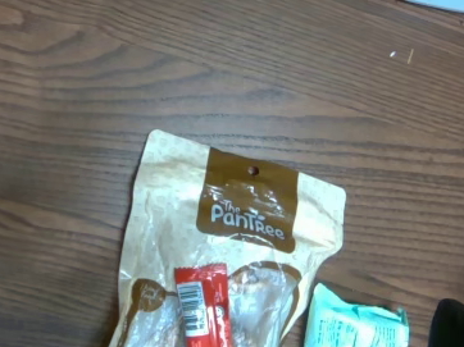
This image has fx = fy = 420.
please estimate depth for the brown snack pouch at (x=230, y=210)
a: 27.3 centimeters
b: 14.9 centimeters
a
My fingers vs the brown snack pouch at (x=230, y=210): how far apart, left to right? Give it in cm.
Right by 1.7 centimeters
